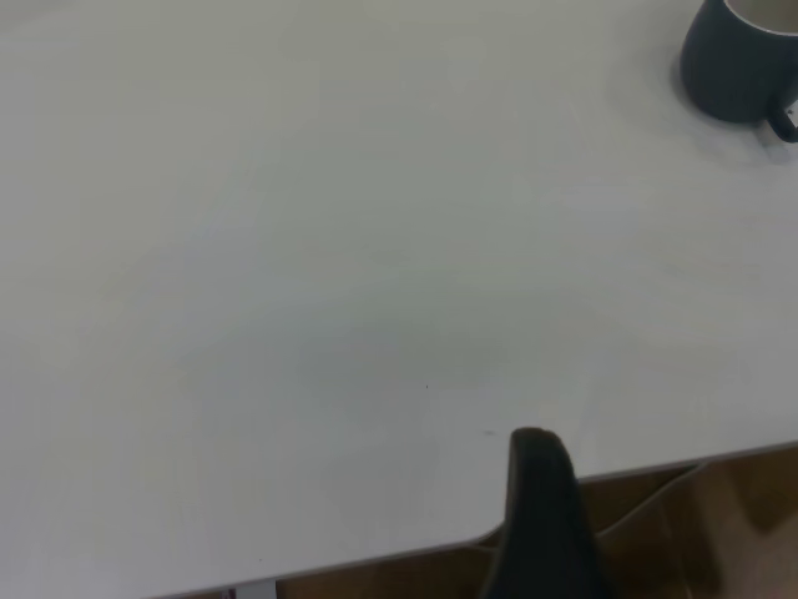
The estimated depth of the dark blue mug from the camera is 0.53 m.
